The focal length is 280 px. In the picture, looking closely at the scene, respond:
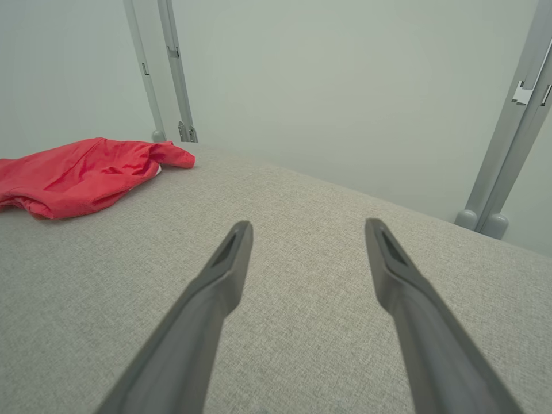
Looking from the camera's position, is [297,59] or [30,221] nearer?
[30,221]

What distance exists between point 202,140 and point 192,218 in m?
0.794

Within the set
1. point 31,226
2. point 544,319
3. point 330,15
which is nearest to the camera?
point 544,319

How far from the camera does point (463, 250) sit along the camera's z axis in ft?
0.942

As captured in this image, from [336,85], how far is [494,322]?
575 mm

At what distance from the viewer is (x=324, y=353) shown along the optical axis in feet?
0.643

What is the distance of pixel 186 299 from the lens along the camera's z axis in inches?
2.90

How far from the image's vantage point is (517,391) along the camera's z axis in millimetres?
166

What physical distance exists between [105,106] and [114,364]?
86.6 cm

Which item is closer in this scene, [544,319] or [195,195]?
[544,319]

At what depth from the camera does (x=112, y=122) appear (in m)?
0.892

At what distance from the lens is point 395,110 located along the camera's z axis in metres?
0.581

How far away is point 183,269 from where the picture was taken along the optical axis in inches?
10.81

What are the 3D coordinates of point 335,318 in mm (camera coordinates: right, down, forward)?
(46, 87, 219)

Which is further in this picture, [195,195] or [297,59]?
[297,59]

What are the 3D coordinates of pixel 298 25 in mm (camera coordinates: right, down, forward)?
(51, -420, 642)

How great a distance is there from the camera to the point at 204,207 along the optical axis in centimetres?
36.2

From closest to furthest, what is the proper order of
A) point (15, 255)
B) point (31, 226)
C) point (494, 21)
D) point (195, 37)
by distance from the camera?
point (15, 255)
point (31, 226)
point (494, 21)
point (195, 37)

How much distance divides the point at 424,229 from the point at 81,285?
1.185 feet

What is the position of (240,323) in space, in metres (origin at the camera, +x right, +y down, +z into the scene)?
(-0.027, 0.090, 0.221)

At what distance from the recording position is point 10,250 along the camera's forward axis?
32.2cm

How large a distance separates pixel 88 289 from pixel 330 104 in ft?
1.977

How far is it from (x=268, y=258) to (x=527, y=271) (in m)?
0.264
